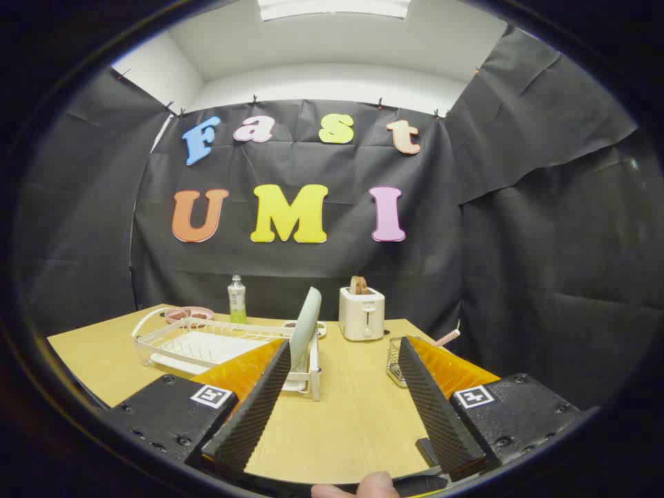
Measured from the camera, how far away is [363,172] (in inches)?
40.03

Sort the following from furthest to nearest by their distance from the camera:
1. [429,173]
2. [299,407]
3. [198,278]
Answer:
[429,173], [198,278], [299,407]

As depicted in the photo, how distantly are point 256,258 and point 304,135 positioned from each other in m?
0.738

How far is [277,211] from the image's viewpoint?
965mm

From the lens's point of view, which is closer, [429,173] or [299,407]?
[299,407]

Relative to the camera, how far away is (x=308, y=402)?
297 millimetres

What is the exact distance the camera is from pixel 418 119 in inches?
41.19

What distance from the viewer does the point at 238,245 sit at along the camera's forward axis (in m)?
0.934

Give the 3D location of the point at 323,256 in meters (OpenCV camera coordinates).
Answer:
(-0.038, 0.039, 0.967)

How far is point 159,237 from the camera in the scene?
87.7 cm

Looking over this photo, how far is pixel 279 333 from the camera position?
554 mm

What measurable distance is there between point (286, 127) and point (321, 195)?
1.622 ft

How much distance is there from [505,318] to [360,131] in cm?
123.3

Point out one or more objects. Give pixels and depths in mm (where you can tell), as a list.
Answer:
- clear bottle [237,300]
- plate [306,327]
- dish rack [204,346]: 453 mm
- pink bowl-like dish [189,311]: 722 mm
- small wire basket [393,360]
- pink-striped handle [447,338]

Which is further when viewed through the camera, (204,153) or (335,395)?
(204,153)

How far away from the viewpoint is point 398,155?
104.0cm

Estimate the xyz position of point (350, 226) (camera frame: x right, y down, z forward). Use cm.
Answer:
(8.1, -11.5, 99.0)

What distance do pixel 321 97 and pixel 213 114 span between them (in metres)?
0.670
